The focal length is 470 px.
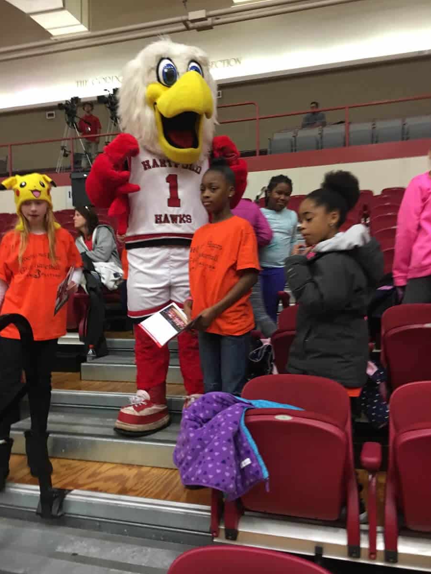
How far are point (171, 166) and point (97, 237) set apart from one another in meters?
1.61

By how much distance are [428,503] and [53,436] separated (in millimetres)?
1713

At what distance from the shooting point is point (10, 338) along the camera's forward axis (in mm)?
2054

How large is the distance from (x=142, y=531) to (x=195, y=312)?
852 mm

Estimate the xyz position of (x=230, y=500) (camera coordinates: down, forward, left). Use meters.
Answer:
(0.63, 1.39, -0.04)

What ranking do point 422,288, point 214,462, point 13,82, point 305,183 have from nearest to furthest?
1. point 214,462
2. point 422,288
3. point 305,183
4. point 13,82

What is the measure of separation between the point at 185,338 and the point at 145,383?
0.28 m

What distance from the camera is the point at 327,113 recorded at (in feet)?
32.1

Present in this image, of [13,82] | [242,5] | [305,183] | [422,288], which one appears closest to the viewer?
[422,288]

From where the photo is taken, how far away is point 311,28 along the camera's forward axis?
9.49 m

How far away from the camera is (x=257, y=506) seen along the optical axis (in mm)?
1444

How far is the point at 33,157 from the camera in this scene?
38.8 feet

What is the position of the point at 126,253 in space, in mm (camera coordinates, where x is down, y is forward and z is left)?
(-160, 2236, 422)

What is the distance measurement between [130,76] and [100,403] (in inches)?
66.0

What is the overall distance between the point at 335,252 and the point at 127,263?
1.04 m

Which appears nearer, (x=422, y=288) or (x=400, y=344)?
(x=400, y=344)

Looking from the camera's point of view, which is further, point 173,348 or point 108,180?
point 173,348

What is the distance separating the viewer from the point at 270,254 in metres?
2.93

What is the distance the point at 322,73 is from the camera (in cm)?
974

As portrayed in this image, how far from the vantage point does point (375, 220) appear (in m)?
4.42

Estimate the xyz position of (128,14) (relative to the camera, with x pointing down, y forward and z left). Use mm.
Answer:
(-5775, 10023, 1849)

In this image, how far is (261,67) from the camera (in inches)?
392

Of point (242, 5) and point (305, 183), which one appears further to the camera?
point (242, 5)
